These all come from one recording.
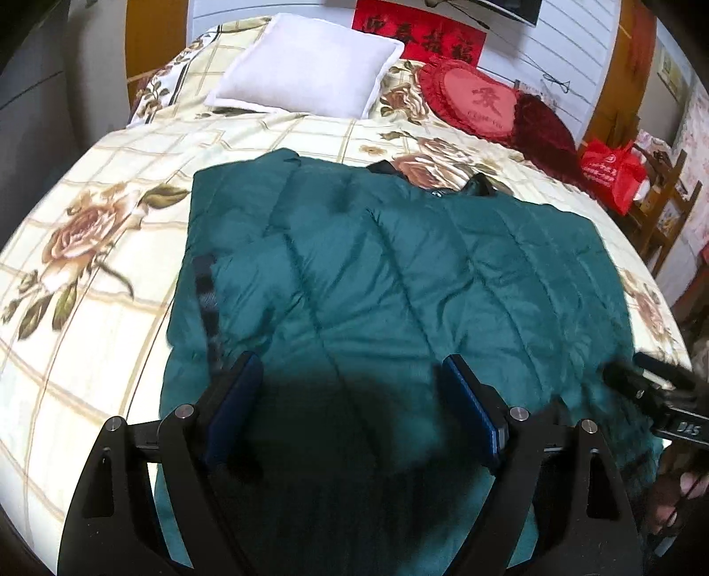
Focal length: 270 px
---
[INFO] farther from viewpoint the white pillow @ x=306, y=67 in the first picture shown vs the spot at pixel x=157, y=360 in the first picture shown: the white pillow @ x=306, y=67 in the first picture shown
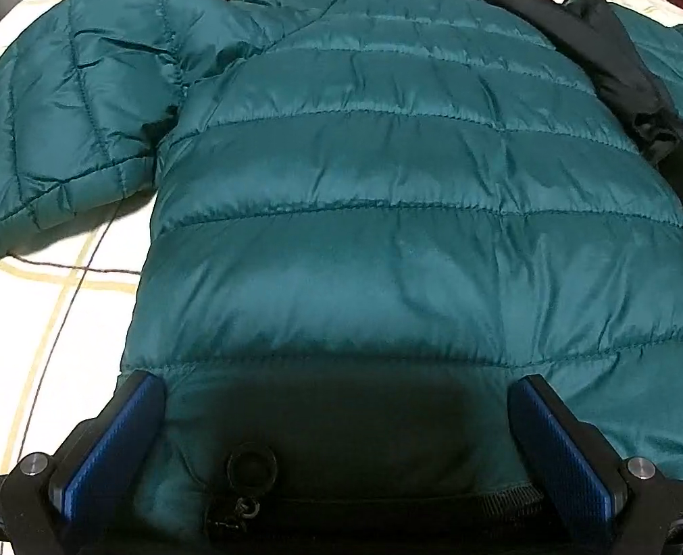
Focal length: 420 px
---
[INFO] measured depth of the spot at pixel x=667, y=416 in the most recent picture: 83 mm
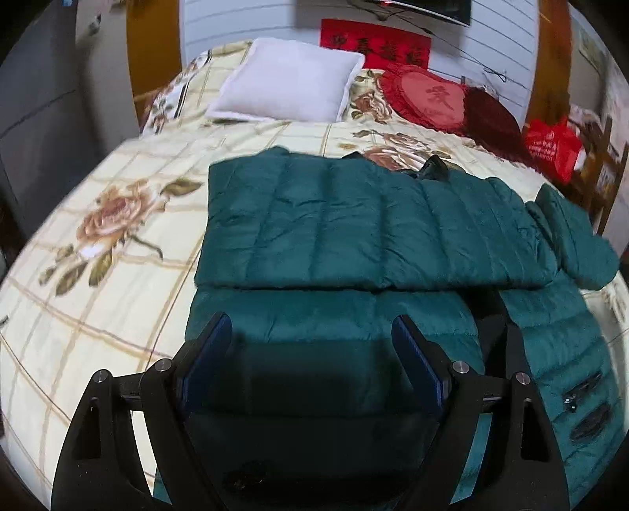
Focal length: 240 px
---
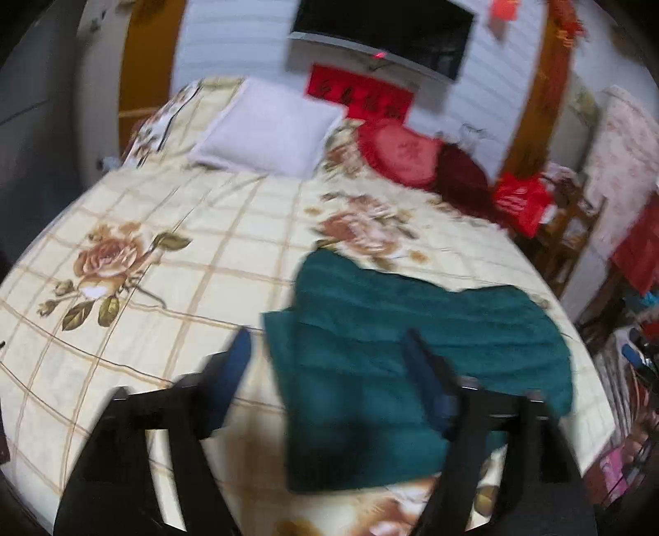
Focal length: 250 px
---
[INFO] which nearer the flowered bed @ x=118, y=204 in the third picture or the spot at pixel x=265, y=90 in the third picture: the flowered bed @ x=118, y=204 in the third picture
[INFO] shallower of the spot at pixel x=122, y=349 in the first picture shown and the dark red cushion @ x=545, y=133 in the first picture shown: the spot at pixel x=122, y=349 in the first picture shown
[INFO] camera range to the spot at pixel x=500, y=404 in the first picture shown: 76 mm
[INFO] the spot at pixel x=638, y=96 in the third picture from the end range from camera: 165 mm
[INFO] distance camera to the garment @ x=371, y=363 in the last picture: 210 mm
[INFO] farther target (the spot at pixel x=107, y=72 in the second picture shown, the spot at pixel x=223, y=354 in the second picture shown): the spot at pixel x=107, y=72 in the second picture shown
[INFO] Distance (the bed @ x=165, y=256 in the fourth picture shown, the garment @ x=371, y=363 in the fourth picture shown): 354 mm
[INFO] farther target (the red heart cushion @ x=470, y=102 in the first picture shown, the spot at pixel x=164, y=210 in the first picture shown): the red heart cushion @ x=470, y=102 in the first picture shown
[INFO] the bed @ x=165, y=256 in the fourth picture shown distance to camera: 358 mm
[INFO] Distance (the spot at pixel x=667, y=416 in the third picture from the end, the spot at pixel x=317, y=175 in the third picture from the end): 130 mm
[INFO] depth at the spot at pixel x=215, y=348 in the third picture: 93 mm
